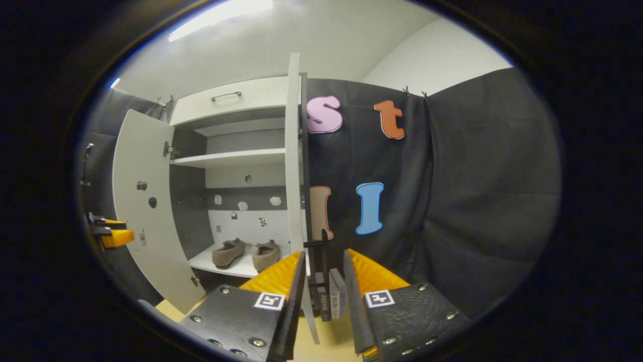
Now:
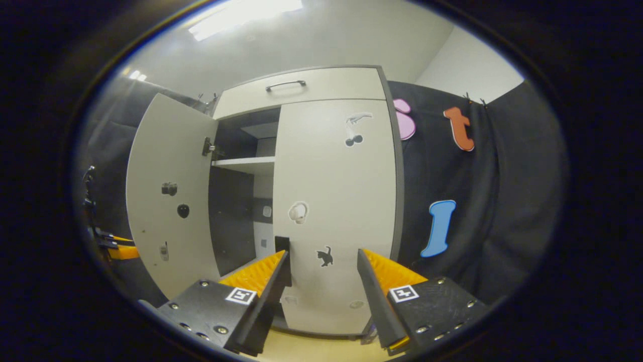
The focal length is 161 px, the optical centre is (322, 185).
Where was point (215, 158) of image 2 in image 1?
[173, 157]
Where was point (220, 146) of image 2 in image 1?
[176, 147]
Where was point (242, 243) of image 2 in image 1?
[201, 229]
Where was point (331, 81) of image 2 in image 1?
[261, 90]
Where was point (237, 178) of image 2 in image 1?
[191, 172]
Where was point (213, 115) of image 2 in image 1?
[170, 121]
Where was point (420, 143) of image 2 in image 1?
[347, 133]
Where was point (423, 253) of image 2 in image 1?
[357, 231]
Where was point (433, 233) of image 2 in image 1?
[364, 212]
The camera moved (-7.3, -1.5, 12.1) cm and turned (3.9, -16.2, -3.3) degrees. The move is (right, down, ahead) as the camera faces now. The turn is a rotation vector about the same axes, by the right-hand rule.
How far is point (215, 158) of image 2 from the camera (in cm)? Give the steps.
In image 1: (173, 157)
Lens distortion: too large to triangulate
Estimated depth ≈ 40.0 cm
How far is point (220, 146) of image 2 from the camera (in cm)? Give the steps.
In image 1: (176, 147)
Lens distortion: too large to triangulate
Estimated depth ≈ 41.7 cm
